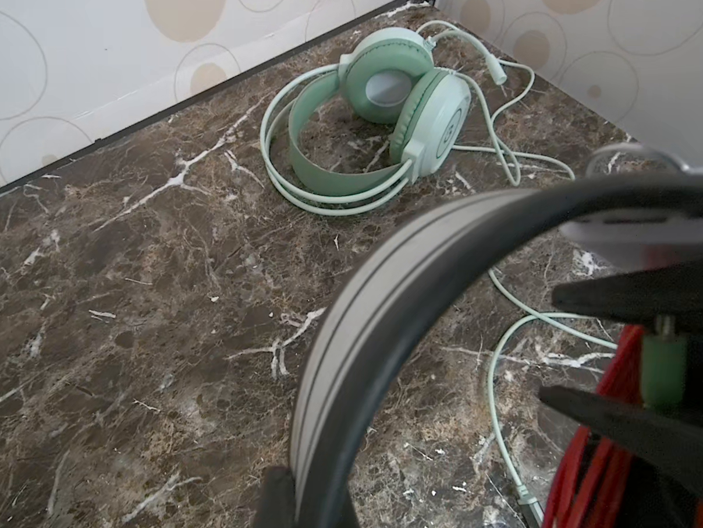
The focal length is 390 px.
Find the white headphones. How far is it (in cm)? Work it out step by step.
Location: (415, 96)
Edges: (385, 29), (413, 182)
Apparent span = √((413 − 385)² + (182 − 29)²) = 156 px
Physical span ≈ 15.7 cm
Depth = focal length × physical span ÷ apparent span = 390 × 15.7 ÷ 156 = 39.2 cm
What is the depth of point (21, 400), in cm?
32.6
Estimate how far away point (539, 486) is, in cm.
30.7
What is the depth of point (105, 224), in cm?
41.2
